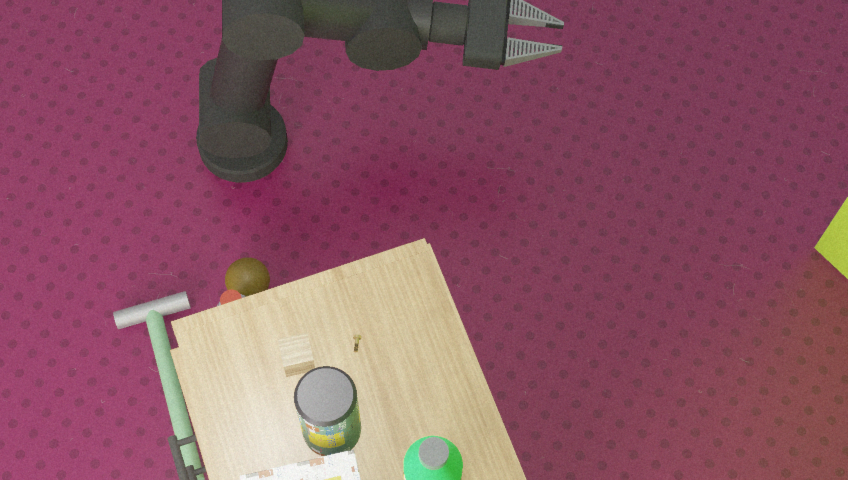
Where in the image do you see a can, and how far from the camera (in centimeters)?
[328, 410], 133.1 centimeters

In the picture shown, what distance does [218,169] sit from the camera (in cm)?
200.9

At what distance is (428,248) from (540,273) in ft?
1.51

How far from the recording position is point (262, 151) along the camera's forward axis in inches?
77.64

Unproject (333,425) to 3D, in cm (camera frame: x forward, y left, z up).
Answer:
(132.9, 9.3, -19.1)

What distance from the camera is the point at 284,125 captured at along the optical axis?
2043mm

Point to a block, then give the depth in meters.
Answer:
(296, 354), 1.450 meters

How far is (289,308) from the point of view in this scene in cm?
151.1

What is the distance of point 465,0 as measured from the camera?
2.19 m

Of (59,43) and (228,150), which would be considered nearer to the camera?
(228,150)

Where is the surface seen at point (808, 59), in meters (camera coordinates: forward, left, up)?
(2.141, -0.637, 0.299)

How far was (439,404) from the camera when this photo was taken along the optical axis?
146.2 cm

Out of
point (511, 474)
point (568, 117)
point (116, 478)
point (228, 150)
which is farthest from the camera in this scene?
point (568, 117)

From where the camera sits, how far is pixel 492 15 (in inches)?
72.30

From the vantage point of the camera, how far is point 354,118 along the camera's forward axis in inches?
82.15

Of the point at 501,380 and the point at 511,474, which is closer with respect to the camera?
the point at 511,474

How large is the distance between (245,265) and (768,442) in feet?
2.63

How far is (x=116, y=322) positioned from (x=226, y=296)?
0.21 m

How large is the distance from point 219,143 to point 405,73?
35.6 cm
